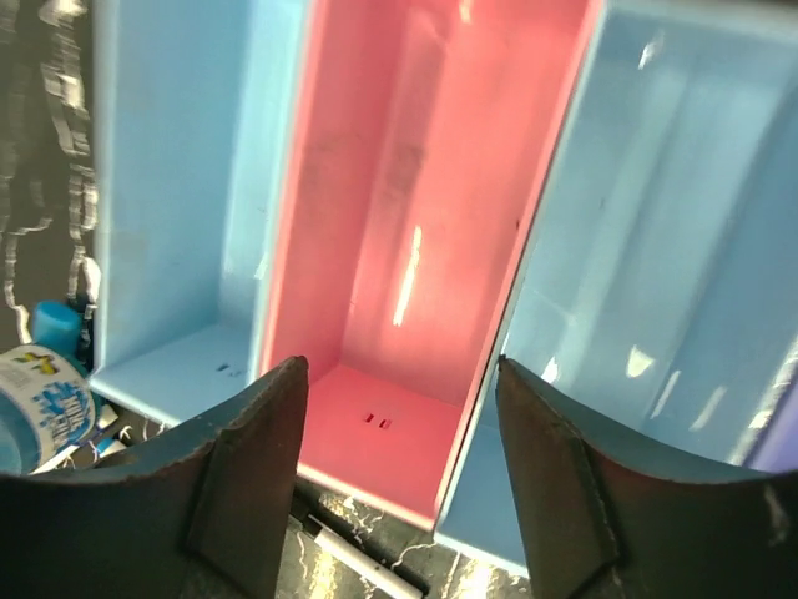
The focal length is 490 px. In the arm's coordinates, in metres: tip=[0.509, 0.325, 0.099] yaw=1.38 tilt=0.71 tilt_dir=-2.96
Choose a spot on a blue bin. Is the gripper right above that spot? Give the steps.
Blue bin: pixel (655, 293)
Spot straight below the gripper: (450, 312)
Gap right in the picture ≈ 0.083 m
Gap up in the picture ≈ 0.013 m
Picture right, in the arm's axes = (cos(yaw), sin(yaw)) = (cos(1.38), sin(1.38)) = (0.190, 0.982)
Picture up, in the arm's axes = (-sin(yaw), cos(yaw)) = (-0.982, 0.190)
Move = gap right × picture right + gap up × picture up = 0.083 × (0.190, 0.982) + 0.013 × (-0.982, 0.190) = (0.003, 0.084) m
New position = tip + move = (0.509, 0.325) + (0.003, 0.084) = (0.512, 0.409) m
Length of the move = √(0.003² + 0.084²) = 0.084 m
Lined up (within 0.02 m)? 0.084 ≥ 0.02, so no
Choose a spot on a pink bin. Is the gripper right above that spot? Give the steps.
Pink bin: pixel (437, 99)
Spot straight below the gripper: (450, 312)
Gap right in the picture ≈ -0.006 m
Gap up in the picture ≈ 0.090 m
Picture right, in the arm's axes = (cos(yaw), sin(yaw)) = (cos(1.38), sin(1.38)) = (0.190, 0.982)
Picture up, in the arm's axes = (-sin(yaw), cos(yaw)) = (-0.982, 0.190)
Move = gap right × picture right + gap up × picture up = -0.006 × (0.190, 0.982) + 0.090 × (-0.982, 0.190) = (-0.090, 0.011) m
New position = tip + move = (0.509, 0.325) + (-0.090, 0.011) = (0.419, 0.336) m
Length of the move = √((-0.090)² + 0.011²) = 0.091 m
Lined up (within 0.02 m)? 0.091 ≥ 0.02, so no
